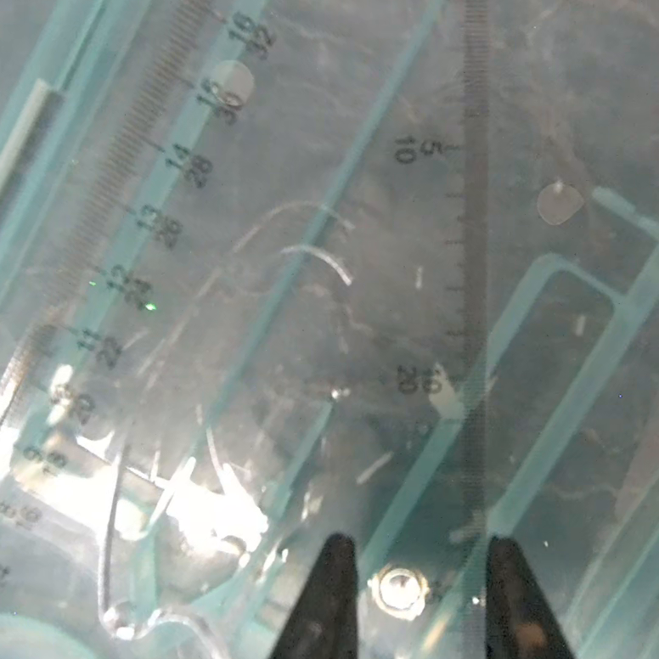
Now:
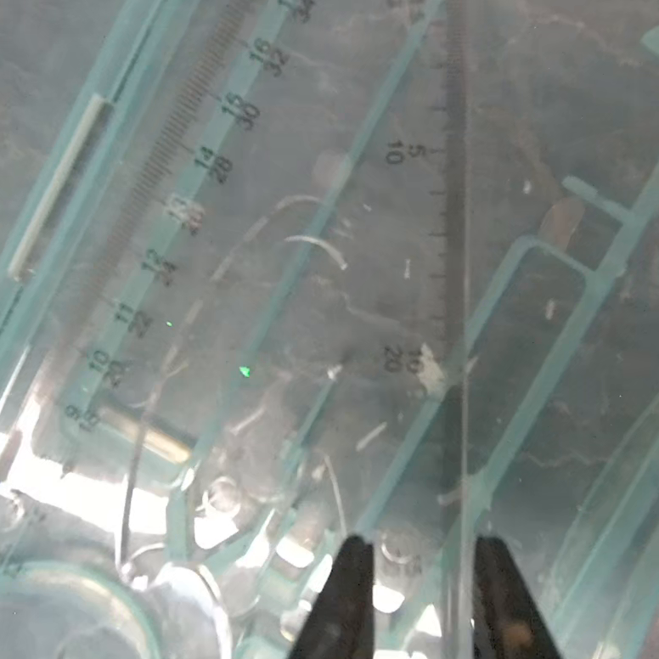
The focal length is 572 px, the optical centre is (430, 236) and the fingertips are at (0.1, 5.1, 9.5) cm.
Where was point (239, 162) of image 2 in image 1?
[220, 160]
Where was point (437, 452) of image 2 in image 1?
[450, 483]
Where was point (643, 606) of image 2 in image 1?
out of view
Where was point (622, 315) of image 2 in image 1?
out of view
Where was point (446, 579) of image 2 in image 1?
[457, 623]
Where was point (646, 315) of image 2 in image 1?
out of view
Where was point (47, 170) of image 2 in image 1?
out of view
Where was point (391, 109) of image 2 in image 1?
[402, 94]
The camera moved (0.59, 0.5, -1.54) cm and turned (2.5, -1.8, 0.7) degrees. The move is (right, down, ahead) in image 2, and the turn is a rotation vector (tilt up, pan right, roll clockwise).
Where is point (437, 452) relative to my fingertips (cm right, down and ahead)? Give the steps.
Same point in image 1: (450, 483)
Lens distortion: small
Corrected for the turn = (450, 483) rotated by (-2.5, 1.8, -0.7) degrees = (472, 513)
Parallax in y = 513 - 452 = 61 px
Pixels from centre = 513 - 236 = 277 px
Depth = (focal length × move down - pixels from centre × move ahead) / parallax = (572 × 0.5 - 277 × (-1.54)) / 61 = (286 - (-426.58)) / 61 = 712.58 / 61 = 11.7 cm
Right of the camera ≈ 0.1 cm
Down from the camera ≈ 4.1 cm
From the fingertips = (right, down, depth) - fingertips = (0.1, 4.1, 11.7) - (0.1, 5.1, 9.5) = (0.0, -1.0, 2.2) cm
Would closing now pinch that exact spot? no
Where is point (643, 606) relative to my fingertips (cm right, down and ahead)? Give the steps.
Same point in image 1: out of view, so can't triangulate
Depth ≈ 11.8 cm
Right of the camera ≈ 4.4 cm
Down from the camera ≈ 7.2 cm
From the fingertips = (right, down, depth) - fingertips = (4.4, 7.2, 11.8) - (0.1, 5.1, 9.5) = (4.3, 2.1, 2.3) cm
Would closing now pinch that exact spot? no
